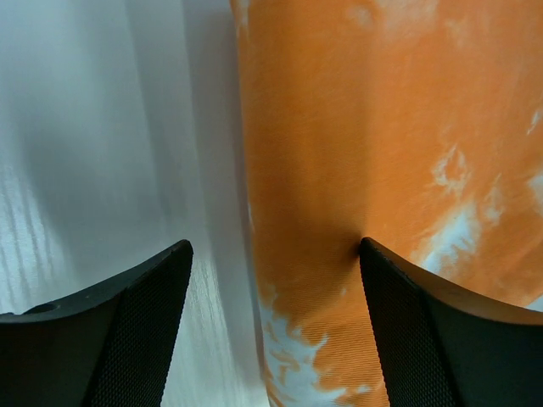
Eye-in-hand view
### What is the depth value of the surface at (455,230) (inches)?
Roughly 7.8 inches

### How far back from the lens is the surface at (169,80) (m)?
Roughly 0.146 meters

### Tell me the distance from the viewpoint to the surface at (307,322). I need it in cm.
Roughly 14.5 centimeters

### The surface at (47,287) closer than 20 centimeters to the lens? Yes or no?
Yes

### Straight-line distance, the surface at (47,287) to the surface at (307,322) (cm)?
Roughly 11.0 centimeters

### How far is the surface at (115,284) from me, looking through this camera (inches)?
Roughly 3.7 inches

